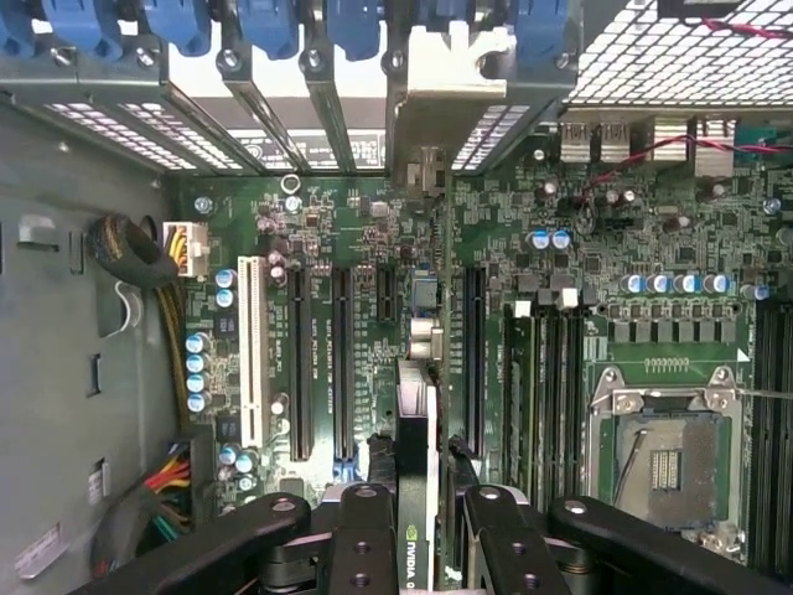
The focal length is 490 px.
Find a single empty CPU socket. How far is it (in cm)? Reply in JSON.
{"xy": [663, 465], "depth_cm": 23.6}
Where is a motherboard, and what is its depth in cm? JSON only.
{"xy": [372, 237], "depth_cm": 22.9}
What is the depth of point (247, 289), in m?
0.217
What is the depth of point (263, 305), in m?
0.222
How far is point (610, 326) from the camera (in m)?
0.233
